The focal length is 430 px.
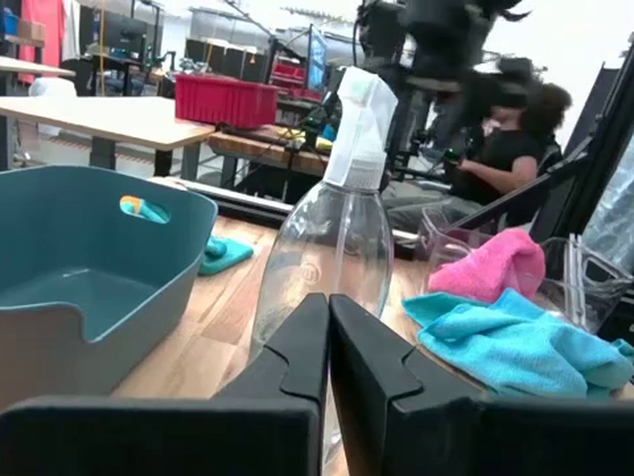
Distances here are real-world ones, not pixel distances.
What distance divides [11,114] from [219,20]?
12.419 ft

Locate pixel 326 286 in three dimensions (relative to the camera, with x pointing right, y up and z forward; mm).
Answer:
(5, -24, 212)

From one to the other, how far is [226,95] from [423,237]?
1579 mm

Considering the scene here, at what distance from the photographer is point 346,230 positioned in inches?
8.35

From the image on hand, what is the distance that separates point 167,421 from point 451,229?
0.752 meters

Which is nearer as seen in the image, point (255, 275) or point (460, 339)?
point (460, 339)

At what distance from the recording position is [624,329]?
29.82 inches

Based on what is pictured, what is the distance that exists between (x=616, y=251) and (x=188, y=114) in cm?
307.0

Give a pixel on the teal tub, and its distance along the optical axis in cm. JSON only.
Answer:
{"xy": [13, 283], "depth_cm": 38.9}

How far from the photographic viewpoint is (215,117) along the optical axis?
2.082m

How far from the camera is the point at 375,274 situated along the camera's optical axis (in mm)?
221

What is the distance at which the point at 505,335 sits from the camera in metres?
0.454

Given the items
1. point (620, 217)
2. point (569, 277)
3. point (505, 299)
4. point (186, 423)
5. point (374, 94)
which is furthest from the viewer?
point (620, 217)

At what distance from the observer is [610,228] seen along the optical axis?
10.841ft

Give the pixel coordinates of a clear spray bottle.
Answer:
[336,225]

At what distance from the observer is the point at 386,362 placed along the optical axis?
7.0cm

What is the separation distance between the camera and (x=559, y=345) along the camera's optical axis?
0.430 metres

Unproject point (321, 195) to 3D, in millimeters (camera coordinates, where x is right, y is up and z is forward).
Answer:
(2, 22, 217)

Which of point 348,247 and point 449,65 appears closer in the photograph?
point 348,247
